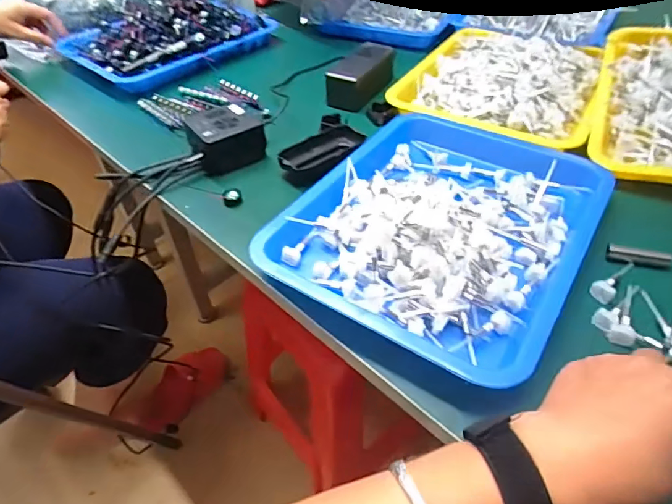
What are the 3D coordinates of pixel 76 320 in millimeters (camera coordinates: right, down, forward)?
(-416, 111, 741)

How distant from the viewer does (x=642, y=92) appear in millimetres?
570

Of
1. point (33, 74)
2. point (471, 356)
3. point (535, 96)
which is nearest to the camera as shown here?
point (471, 356)

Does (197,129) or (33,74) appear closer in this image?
(197,129)

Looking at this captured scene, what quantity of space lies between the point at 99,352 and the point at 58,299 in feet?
0.448

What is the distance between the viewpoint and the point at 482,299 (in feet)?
1.272

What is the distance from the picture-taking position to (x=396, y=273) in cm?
39.6

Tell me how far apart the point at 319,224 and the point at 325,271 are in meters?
0.057

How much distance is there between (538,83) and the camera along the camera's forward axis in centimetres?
61.6

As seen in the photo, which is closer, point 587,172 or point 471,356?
point 471,356

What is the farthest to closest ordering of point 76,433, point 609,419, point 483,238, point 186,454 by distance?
1. point 186,454
2. point 76,433
3. point 483,238
4. point 609,419

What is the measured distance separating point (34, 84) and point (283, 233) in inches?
27.03

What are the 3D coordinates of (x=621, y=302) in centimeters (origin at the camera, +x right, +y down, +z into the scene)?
(24.8, 4.4, 40.2)

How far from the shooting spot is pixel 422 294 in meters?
0.382

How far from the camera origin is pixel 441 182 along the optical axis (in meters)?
0.503

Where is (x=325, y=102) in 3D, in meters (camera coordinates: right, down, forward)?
(-0.016, -0.224, 0.694)

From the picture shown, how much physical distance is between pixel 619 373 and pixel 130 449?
3.260 ft

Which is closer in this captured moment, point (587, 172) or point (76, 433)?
point (587, 172)

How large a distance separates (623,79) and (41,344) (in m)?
0.920

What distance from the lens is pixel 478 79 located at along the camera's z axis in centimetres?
62.4

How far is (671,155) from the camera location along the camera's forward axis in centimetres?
50.1

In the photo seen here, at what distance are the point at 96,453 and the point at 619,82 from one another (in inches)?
46.54

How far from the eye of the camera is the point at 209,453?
1.361 m
